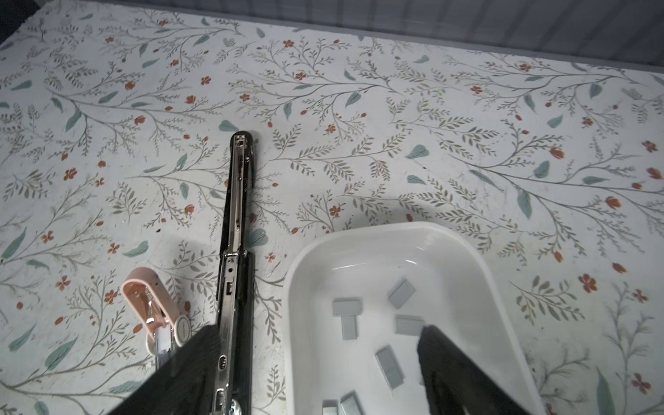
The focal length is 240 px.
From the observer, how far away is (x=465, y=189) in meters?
0.299

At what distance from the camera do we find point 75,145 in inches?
12.24

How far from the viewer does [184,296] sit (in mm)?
245

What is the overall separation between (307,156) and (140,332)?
0.820 ft

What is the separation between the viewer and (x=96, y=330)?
23.0 cm

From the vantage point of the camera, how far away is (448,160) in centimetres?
31.3

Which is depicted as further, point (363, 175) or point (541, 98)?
point (541, 98)

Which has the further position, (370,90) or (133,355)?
(370,90)

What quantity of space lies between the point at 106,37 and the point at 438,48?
1.871 ft

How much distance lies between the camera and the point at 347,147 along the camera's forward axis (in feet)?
1.043

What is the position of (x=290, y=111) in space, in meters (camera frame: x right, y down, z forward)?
(-0.061, -0.129, 0.340)

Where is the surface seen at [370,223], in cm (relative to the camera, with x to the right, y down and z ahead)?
(4.3, 1.7, 27.9)

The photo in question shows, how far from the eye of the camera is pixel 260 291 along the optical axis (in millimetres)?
248

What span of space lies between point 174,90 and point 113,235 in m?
0.215

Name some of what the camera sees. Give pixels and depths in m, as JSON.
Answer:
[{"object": "staples", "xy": [388, 366], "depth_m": 0.222}, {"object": "stapler", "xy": [235, 230], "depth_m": 0.244}, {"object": "white tray", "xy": [363, 234], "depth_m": 0.209}, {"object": "bench", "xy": [398, 122], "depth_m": 0.335}]

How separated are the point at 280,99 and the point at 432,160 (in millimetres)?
225

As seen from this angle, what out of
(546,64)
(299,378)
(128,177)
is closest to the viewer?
(299,378)

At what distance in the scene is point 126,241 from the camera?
26.4cm
